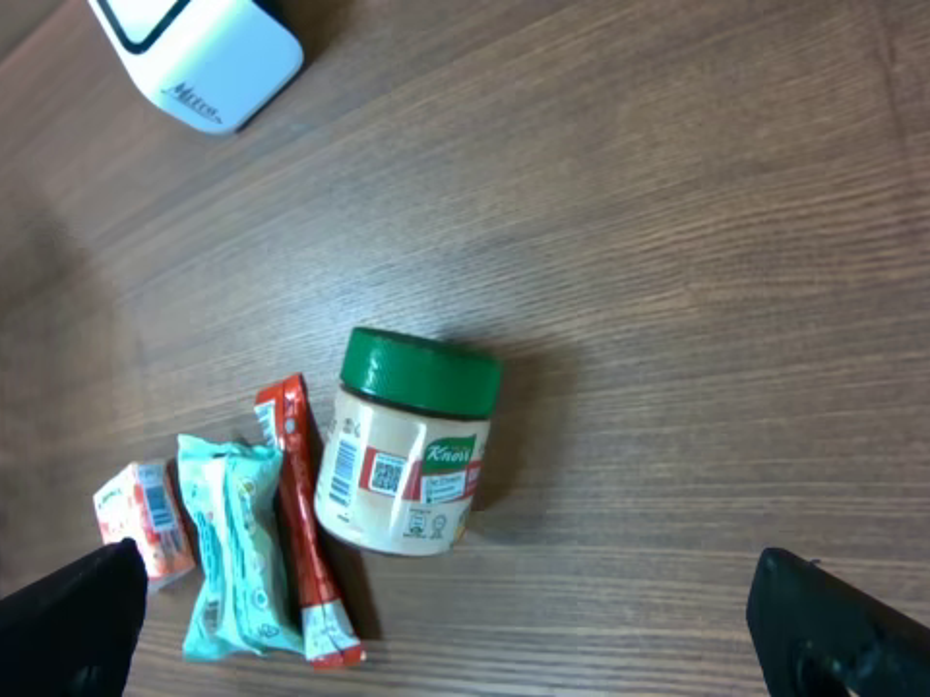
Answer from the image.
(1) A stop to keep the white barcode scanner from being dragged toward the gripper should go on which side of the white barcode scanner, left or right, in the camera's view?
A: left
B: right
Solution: B
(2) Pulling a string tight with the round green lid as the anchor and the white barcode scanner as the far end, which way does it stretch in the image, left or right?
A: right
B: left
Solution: B
